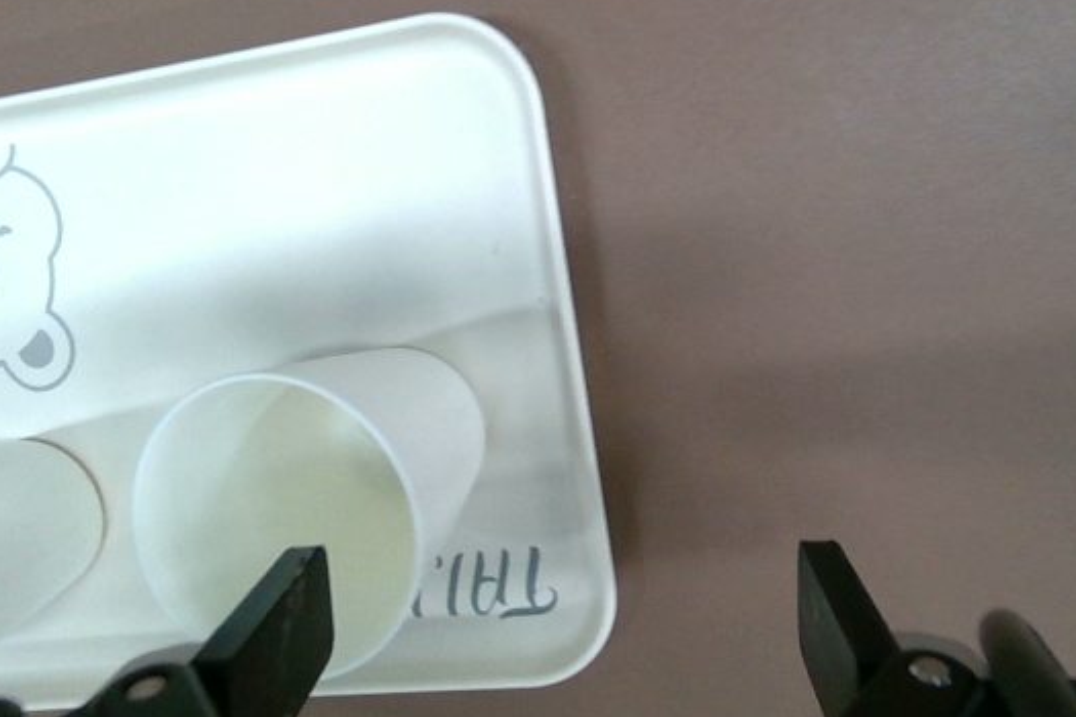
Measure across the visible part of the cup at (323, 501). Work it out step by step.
True span ≈ 7.7 cm
Edge pixels: (160, 420), (431, 556)
Apparent span = √((431 − 160)² + (556 − 420)²) = 303 px
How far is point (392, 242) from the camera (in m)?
0.265
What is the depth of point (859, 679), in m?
0.112
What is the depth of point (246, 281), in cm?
27.4
